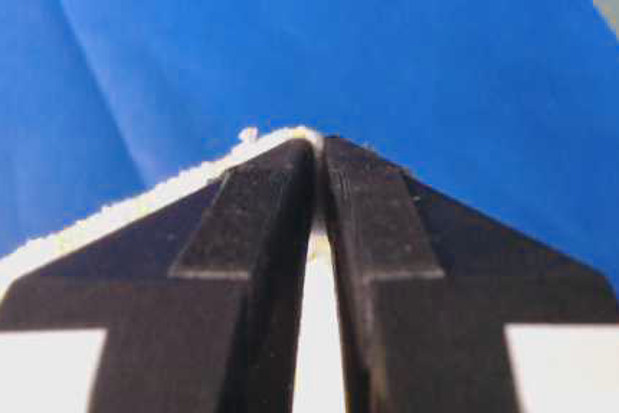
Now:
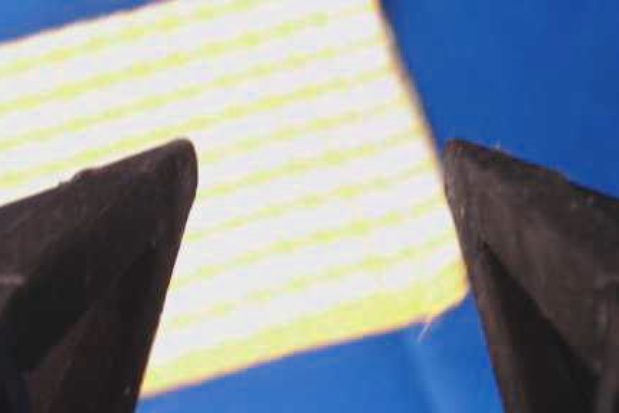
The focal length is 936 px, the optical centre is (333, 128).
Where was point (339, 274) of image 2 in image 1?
hidden
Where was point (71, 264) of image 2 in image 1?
on the gripper
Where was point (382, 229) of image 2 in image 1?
hidden
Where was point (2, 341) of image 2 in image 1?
on the gripper
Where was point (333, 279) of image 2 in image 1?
hidden
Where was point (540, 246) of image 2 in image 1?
on the gripper
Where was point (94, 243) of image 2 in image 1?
on the gripper
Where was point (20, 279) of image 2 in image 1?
on the gripper
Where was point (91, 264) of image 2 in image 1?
on the gripper
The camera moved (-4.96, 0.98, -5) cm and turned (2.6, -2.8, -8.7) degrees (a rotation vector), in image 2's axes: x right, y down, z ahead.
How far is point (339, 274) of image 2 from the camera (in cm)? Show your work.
Same point in image 1: hidden, so can't triangulate
Depth by eye ≈ 30.8 cm
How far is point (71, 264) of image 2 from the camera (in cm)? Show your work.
Same point in image 1: it moves with the camera, so can't triangulate
Depth by eye ≈ 10.0 cm
